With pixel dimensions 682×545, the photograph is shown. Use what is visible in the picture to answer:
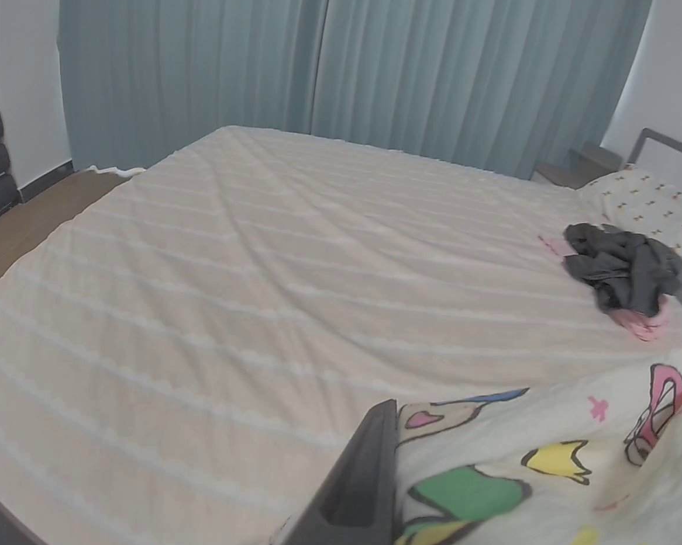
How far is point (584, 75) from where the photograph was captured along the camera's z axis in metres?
1.100

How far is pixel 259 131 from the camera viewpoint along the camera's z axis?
1.176 m

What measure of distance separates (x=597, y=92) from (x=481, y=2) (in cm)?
86.0

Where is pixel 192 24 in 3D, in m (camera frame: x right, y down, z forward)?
(-0.788, -1.178, 1.161)

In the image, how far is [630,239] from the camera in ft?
1.703

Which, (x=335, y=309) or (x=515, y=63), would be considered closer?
(x=335, y=309)

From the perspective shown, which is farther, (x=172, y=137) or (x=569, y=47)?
(x=172, y=137)

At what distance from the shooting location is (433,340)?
1.362 ft

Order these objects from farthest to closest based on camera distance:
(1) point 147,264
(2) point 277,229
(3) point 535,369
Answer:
(2) point 277,229 → (1) point 147,264 → (3) point 535,369

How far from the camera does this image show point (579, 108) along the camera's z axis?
1222 millimetres

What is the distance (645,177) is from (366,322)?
4.799ft

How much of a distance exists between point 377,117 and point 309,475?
1.492 metres

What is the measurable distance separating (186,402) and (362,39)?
4.908 ft

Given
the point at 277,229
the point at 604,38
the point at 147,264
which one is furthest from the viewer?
the point at 604,38

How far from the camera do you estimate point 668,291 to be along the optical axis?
406mm

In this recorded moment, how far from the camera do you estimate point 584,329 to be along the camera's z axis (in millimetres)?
449

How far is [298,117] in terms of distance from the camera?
1.411 metres

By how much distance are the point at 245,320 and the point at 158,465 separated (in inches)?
8.29

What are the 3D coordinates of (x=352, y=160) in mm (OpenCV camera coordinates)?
(34, -388, 1015)

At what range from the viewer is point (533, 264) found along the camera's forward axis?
23.96 inches

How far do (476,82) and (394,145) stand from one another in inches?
20.95

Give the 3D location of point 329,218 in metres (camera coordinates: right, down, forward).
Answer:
(-0.027, -0.116, 0.654)

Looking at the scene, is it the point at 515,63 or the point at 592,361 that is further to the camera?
the point at 515,63
